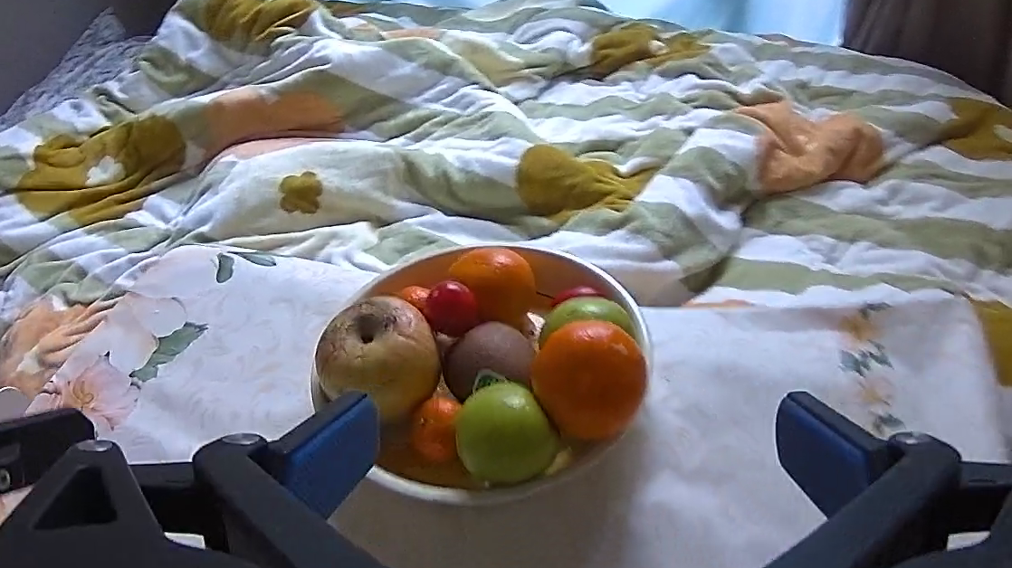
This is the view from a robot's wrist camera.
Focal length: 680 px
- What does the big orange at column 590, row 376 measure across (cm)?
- About 5.5 cm.
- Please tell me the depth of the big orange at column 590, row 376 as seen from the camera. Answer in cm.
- About 32.0 cm.
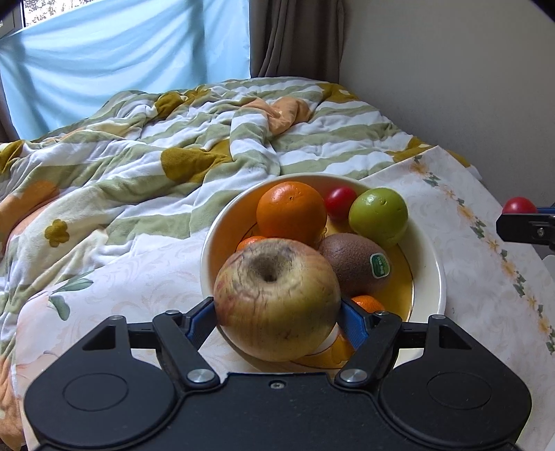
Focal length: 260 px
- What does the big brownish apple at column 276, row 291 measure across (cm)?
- About 6.3 cm.
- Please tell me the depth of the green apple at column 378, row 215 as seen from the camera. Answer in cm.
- About 20.0 cm.
